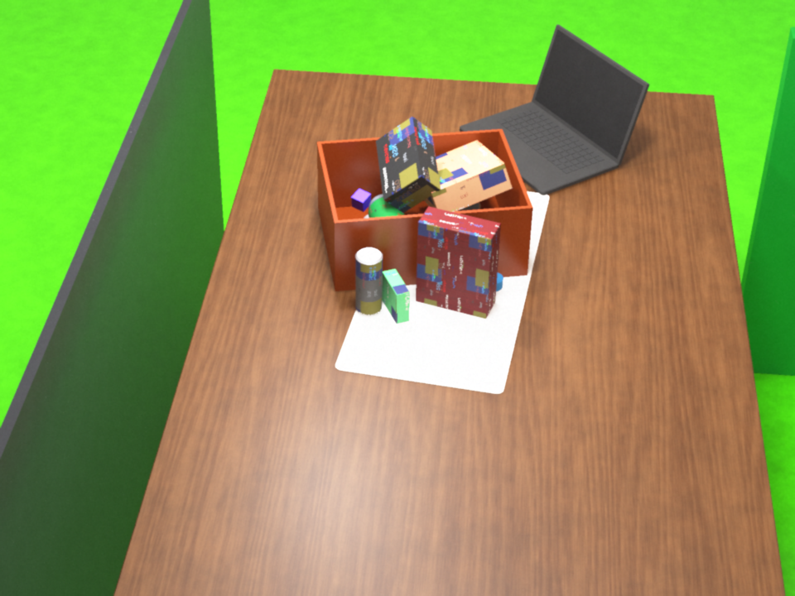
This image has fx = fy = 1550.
Guess how far the cube at (361, 199) is from the lens. Report lengths in m.
3.20 m
How long would a straight line from the box at (396, 296) to the spot at (361, 214) be? Report lengths in m.
0.38 m
How much distance lies between the spot at (632, 338) and the spot at (610, 372), point to point? Report lengths in m.
0.12 m
Estimate depth: the spot at (375, 278). Report lengths in m.
3.03 m
Depth estimate for the spot at (258, 267), please. Report lengths in m.
3.21 m
